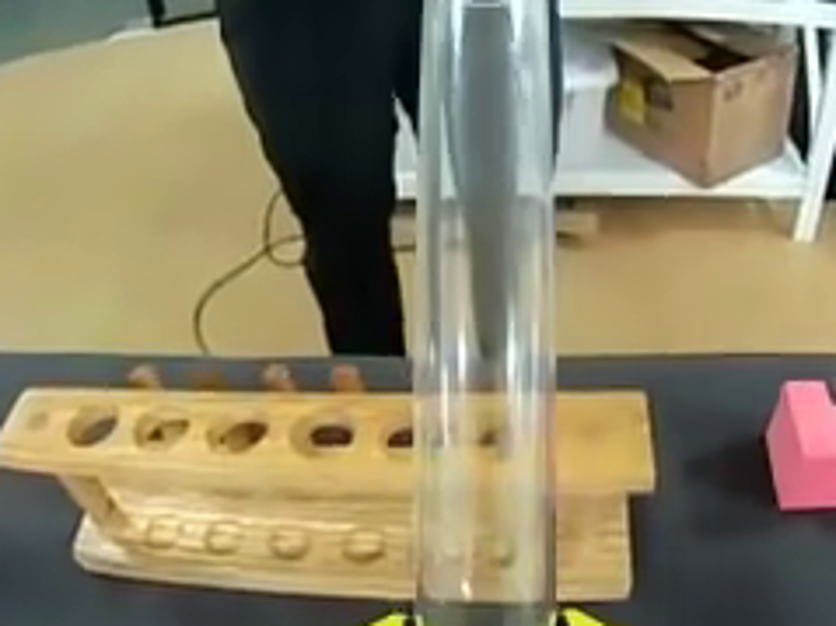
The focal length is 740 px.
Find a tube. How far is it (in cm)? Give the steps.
Location: (480, 166)
Opposite edges: (418, 516), (551, 515)
Apparent size = √((551 − 418)² + (516 − 515)²) = 133 px
Physical size ≈ 2.0 cm
Distance = focal length × physical size ÷ apparent size = 740 × 2.0 ÷ 133 = 11.1 cm
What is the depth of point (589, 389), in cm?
35.5
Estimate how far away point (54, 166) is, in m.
2.126
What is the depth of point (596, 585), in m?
0.270
